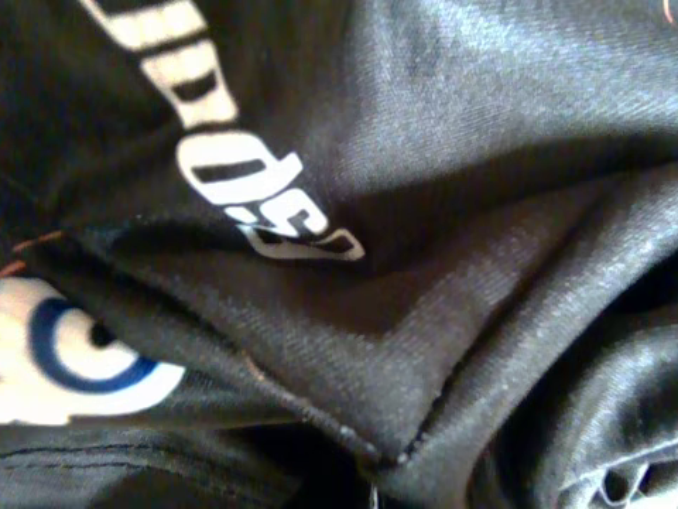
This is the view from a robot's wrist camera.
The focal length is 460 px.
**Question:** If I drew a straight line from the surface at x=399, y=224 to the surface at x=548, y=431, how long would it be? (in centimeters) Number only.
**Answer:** 4

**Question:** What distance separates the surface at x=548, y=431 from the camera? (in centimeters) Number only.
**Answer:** 7

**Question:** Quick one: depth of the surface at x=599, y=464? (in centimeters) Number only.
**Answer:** 7

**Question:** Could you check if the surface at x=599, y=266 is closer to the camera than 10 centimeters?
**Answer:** Yes

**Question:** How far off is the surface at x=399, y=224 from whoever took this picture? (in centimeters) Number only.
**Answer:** 7

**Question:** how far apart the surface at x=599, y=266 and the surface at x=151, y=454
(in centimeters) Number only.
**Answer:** 7

